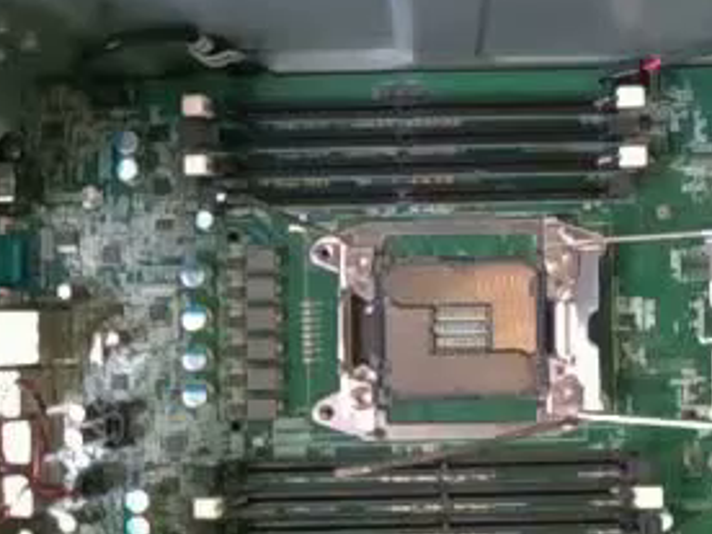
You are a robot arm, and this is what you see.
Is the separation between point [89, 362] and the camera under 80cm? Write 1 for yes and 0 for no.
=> 1
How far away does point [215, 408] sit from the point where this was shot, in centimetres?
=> approx. 36.4cm
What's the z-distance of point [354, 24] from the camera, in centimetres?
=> approx. 30.7cm
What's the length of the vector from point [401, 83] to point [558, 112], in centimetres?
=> approx. 5.7cm
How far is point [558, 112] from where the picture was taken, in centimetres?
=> approx. 35.4cm
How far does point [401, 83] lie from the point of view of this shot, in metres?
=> approx. 0.361m
